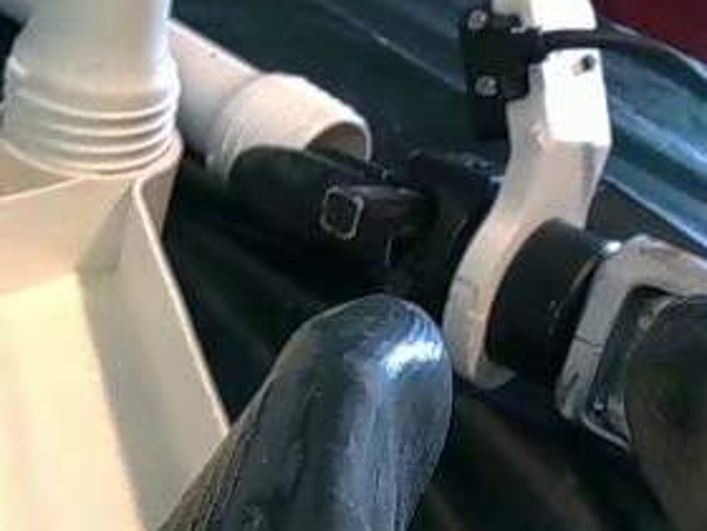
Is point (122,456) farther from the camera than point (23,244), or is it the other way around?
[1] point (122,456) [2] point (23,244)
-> 2
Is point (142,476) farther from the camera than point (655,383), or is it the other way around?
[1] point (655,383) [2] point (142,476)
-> 2
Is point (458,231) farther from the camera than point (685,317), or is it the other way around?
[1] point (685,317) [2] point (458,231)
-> 2
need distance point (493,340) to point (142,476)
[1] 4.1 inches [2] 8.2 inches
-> 1
